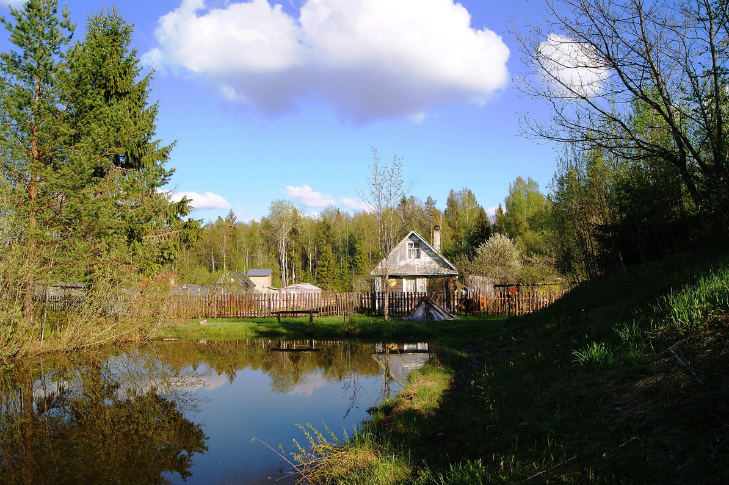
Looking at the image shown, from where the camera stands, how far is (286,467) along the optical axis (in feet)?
18.6

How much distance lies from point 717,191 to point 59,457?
10992 mm

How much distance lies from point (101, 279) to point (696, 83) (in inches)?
599

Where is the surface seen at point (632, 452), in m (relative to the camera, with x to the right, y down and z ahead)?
(2.05, 1.61, 3.29)

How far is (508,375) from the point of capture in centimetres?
687

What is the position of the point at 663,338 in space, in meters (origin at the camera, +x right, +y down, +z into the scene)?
(3.38, 1.09, 4.86)

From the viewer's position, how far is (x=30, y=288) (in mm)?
12033

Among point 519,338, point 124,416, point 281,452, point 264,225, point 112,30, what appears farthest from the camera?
point 264,225

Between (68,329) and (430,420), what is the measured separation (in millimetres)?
10893

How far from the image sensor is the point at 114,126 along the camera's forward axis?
16159mm

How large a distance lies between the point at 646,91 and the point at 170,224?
19.3 meters

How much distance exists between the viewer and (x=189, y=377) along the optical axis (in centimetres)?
1070

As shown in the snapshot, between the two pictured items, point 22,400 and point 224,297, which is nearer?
point 22,400

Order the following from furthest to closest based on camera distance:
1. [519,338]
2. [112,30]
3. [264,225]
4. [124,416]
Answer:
1. [264,225]
2. [112,30]
3. [519,338]
4. [124,416]

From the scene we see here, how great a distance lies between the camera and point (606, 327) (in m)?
6.40

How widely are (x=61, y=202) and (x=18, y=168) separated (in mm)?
1463

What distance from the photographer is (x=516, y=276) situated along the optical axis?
105 feet

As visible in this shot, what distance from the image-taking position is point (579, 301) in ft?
33.5

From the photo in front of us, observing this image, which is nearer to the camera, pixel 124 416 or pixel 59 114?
pixel 124 416

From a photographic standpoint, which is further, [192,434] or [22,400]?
[22,400]

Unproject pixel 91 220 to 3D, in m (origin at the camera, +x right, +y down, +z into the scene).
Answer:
(-8.85, -0.71, 13.98)

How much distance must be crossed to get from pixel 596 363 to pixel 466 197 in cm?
6808

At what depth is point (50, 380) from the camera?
9954 mm
